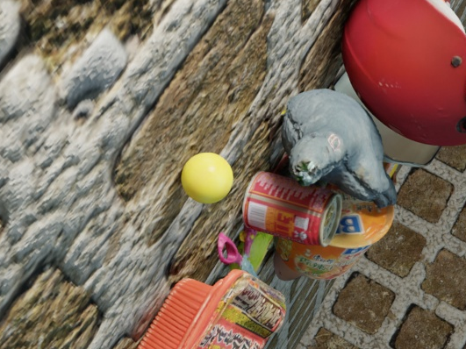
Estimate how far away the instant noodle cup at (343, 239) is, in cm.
106.4
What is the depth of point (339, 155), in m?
0.812
